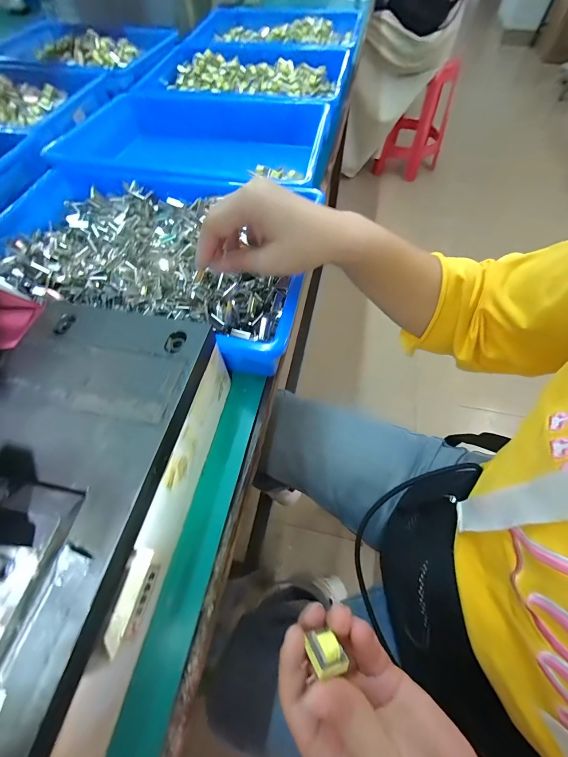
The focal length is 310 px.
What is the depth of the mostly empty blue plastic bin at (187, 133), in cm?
48.5
